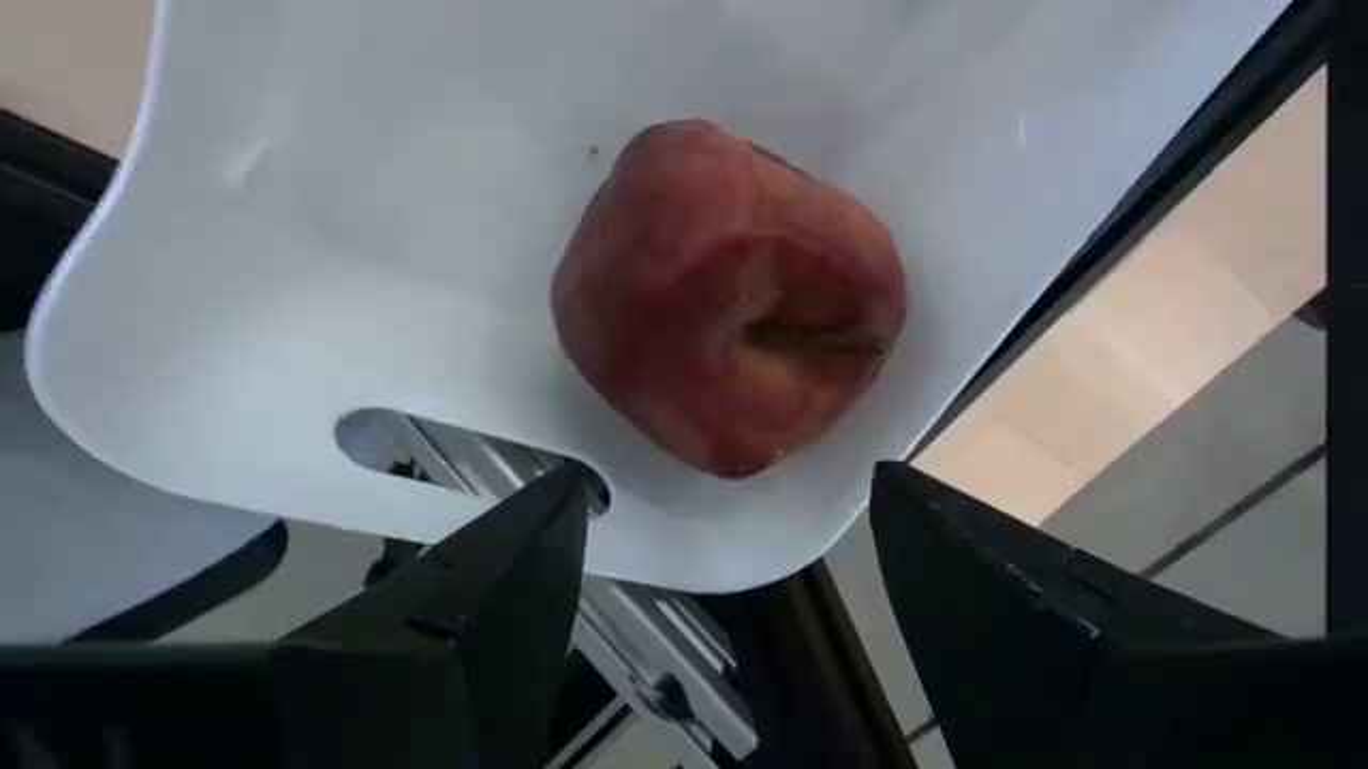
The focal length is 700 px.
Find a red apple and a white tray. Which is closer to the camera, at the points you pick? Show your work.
Red apple: pixel (729, 293), depth ≈ 12.0 cm
White tray: pixel (321, 236), depth ≈ 17.0 cm
Compare the depths: 12.0 < 17.0
Closer: red apple
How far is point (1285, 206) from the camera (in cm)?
22.6
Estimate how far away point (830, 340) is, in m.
0.132
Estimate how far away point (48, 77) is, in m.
0.141
